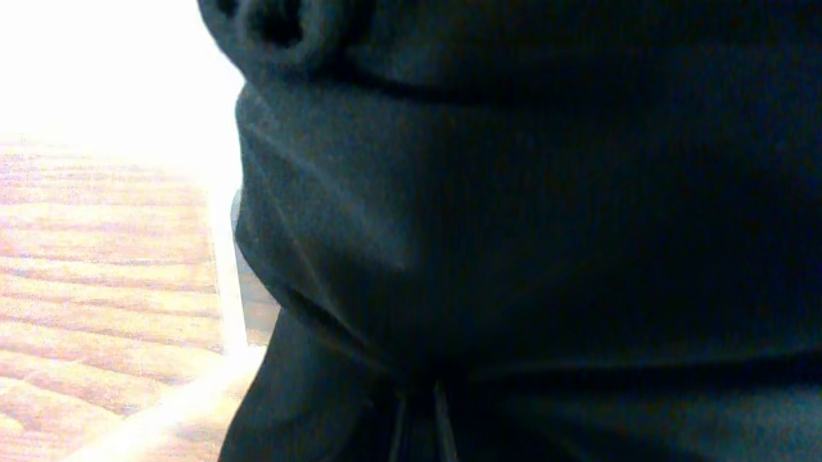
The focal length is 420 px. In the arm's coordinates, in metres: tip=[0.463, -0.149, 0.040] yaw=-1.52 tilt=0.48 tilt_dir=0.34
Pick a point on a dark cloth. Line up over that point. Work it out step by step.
Dark cloth: pixel (540, 193)
Where the gripper would land: (430, 333)
Gap right in the picture ≈ 0.033 m
Gap up in the picture ≈ 0.045 m
Picture right, in the arm's axes = (cos(yaw), sin(yaw)) = (cos(-1.52), sin(-1.52)) = (0.051, -0.999)
Picture up, in the arm's axes = (-sin(yaw), cos(yaw)) = (0.999, 0.051)
Move = gap right × picture right + gap up × picture up = 0.033 × (0.051, -0.999) + 0.045 × (0.999, 0.051) = (0.047, -0.031) m
New position = tip + move = (0.463, -0.149) + (0.047, -0.031) = (0.510, -0.180) m
Distance to move = √(0.047² + (-0.031)²) = 0.056 m
Lined up already (within 0.02 m)? 0.056 ≥ 0.02, so no
